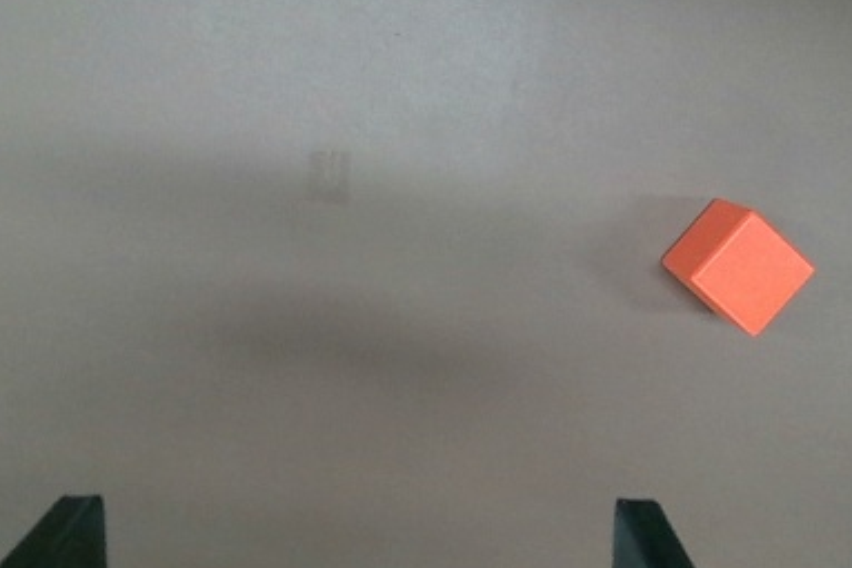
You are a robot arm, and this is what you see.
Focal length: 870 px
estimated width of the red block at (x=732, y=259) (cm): 6.5
